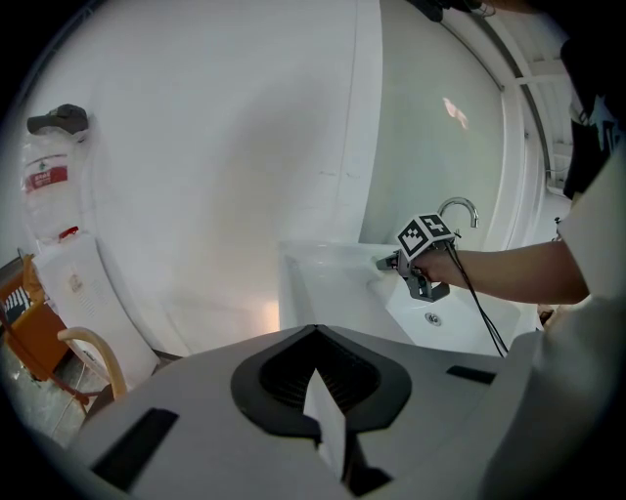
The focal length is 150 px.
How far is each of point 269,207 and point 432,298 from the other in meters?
0.445

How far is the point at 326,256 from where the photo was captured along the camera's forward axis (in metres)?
0.416

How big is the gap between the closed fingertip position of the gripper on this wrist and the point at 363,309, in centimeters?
20.5

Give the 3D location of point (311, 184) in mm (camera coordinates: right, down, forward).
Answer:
(-5, -171, 367)

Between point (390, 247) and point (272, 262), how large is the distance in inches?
15.90

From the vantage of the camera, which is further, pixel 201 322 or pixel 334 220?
pixel 201 322

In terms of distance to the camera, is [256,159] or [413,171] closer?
[256,159]

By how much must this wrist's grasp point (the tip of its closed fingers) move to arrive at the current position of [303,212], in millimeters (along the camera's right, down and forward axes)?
(-34, -154, 282)

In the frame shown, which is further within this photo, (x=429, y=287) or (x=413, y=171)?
(x=413, y=171)

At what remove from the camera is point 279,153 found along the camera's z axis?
324mm

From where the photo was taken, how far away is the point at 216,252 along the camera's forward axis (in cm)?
38.9

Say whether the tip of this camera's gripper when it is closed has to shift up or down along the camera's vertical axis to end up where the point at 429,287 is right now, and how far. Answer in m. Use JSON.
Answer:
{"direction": "down", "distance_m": 0.027}

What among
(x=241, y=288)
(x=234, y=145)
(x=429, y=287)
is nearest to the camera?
(x=429, y=287)

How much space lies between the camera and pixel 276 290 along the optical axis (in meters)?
0.470

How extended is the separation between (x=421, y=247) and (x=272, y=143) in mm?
402

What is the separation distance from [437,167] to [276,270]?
877 millimetres

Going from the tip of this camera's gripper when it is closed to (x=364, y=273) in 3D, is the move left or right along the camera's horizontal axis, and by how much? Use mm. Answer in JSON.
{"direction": "right", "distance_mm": 134}

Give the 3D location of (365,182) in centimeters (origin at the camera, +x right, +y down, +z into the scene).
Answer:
(14.8, -19.2, 38.7)

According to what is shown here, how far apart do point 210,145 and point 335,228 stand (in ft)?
1.335

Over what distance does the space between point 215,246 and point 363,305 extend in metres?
0.418

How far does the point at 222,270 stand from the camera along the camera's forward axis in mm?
413

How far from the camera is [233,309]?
47.5 centimetres

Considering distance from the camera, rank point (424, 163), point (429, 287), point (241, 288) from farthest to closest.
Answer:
point (424, 163)
point (241, 288)
point (429, 287)

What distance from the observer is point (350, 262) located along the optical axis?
0.428 m

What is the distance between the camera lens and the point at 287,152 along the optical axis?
1.069 ft

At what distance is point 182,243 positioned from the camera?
0.359 metres

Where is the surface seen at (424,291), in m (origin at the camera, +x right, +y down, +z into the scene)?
(0.229, 0.088, 0.259)
